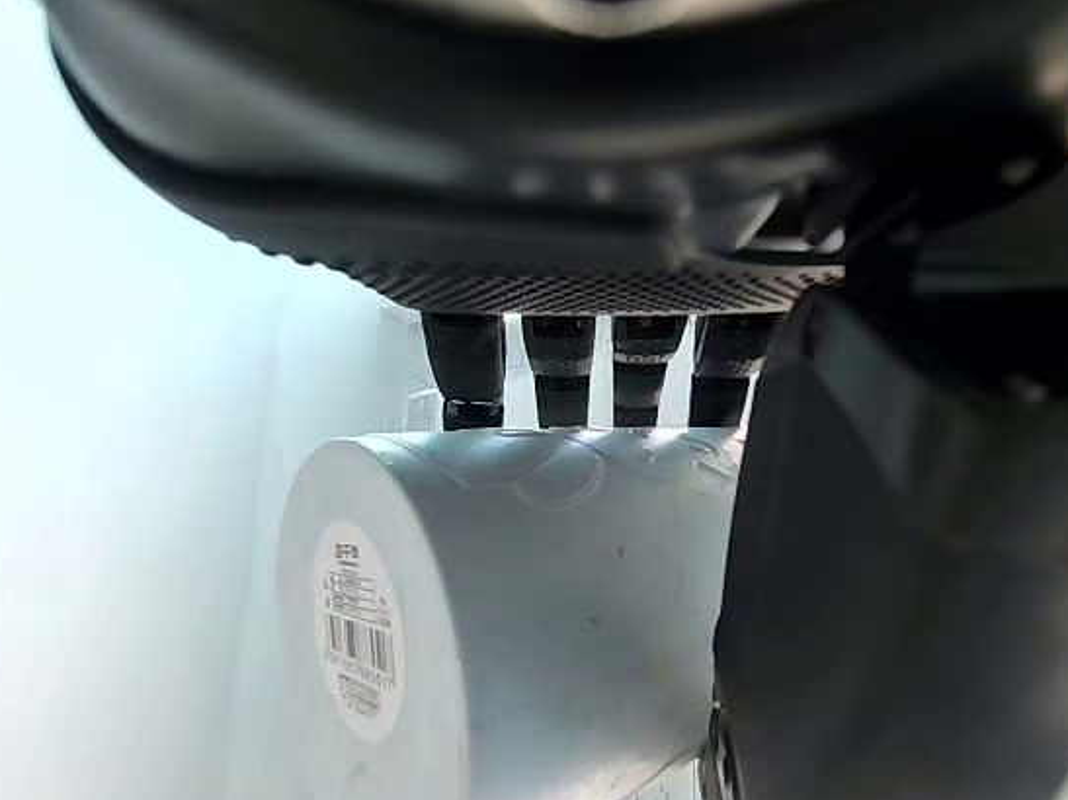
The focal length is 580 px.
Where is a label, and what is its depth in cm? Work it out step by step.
Location: (358, 609)
Endpoints: (359, 527), (359, 734)
Span in the image = 734 - 527 = 207 px
Real span ≈ 3.1 cm
Distance from the camera = focal length * real span / span in the image = 580 * 3.1 / 207 = 8.7 cm
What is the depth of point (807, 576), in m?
0.054
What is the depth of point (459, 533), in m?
0.072
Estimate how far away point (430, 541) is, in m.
0.070
